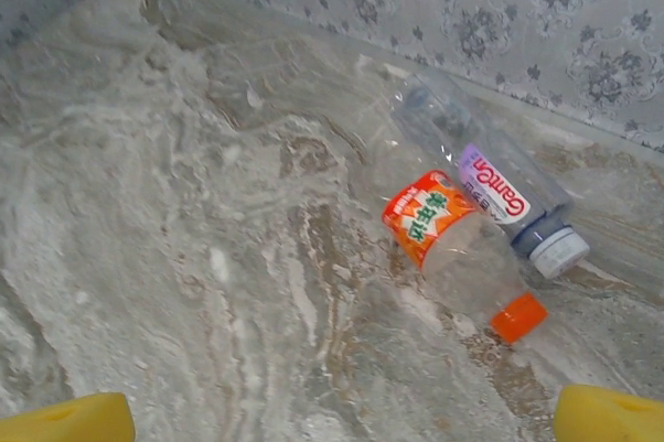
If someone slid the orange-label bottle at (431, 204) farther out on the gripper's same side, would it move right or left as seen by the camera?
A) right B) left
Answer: A
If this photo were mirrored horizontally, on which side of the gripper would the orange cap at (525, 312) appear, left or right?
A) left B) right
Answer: A
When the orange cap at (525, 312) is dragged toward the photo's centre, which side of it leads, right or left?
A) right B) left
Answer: B
